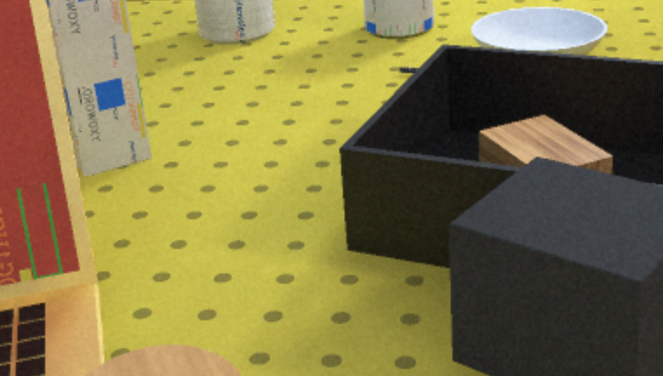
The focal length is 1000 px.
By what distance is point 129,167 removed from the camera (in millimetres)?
803

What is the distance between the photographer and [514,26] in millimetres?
994

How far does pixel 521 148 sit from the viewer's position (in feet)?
2.240

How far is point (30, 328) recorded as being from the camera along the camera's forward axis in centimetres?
58.7

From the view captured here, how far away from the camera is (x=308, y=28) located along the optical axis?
1087mm

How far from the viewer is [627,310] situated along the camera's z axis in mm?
464

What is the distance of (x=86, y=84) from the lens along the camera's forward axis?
2.508 feet

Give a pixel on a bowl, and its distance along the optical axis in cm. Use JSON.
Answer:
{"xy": [540, 30], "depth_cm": 99.2}

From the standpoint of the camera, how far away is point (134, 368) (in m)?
0.371
